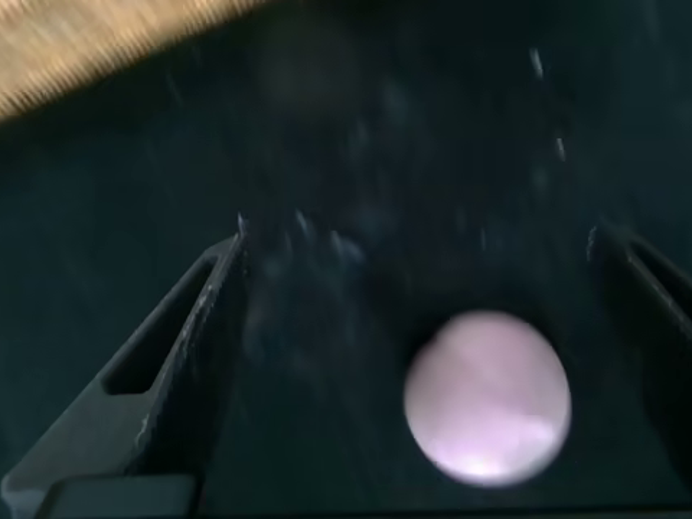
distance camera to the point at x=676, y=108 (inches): 7.6
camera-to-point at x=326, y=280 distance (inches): 8.5
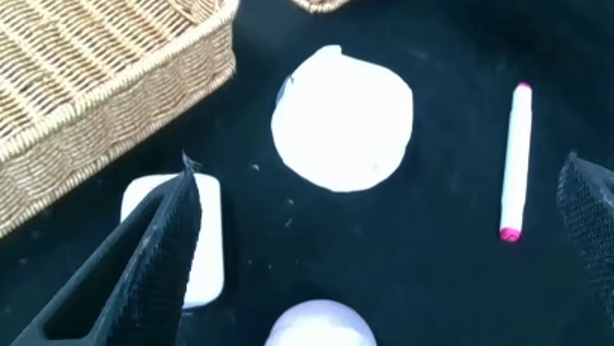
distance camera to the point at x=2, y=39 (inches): 14.8
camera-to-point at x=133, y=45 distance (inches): 15.4
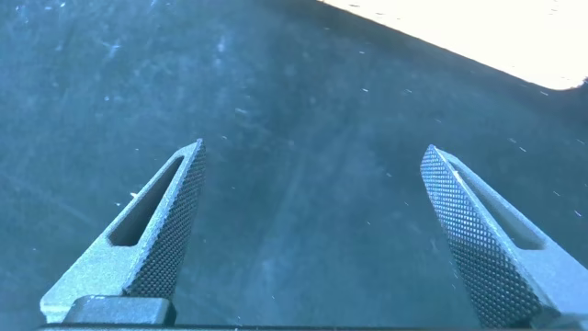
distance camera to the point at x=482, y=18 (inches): 11.8
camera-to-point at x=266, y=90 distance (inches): 12.2
